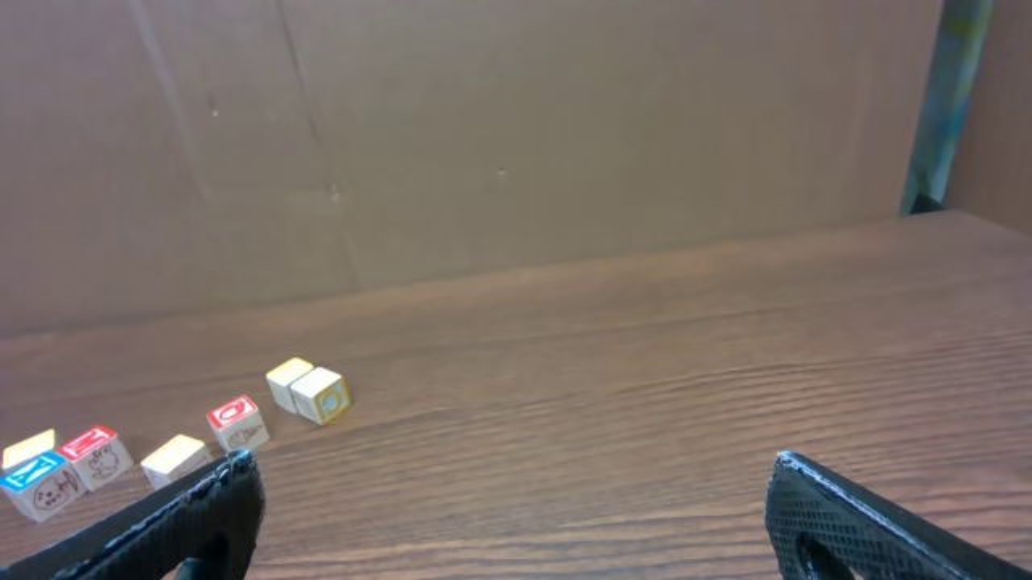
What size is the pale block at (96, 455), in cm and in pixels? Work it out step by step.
Real size: about 4.0 cm
Edges: (82, 434), (111, 479)
Size in the image = sqrt((111 - 82)^2 + (479 - 434)^2) = 54 px
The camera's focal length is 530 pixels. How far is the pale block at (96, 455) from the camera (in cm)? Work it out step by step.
Distance = focal length * real size / size in the image = 530 * 4.0 / 54 = 39.3 cm
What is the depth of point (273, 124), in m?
0.563
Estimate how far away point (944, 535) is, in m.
0.063
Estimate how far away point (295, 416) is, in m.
0.426
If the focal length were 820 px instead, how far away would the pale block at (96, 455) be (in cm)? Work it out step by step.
Distance = focal length * real size / size in the image = 820 * 4.0 / 54 = 60.7 cm
